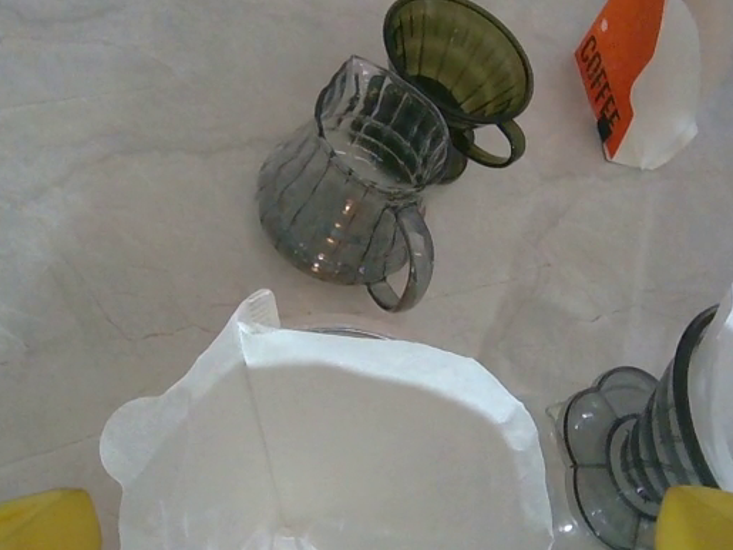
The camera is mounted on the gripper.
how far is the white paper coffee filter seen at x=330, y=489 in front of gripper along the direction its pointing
approximately 7.5 cm

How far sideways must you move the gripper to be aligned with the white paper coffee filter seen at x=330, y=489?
left by 1.4 cm

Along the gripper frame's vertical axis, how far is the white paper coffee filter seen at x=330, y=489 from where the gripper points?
down by 6.7 cm

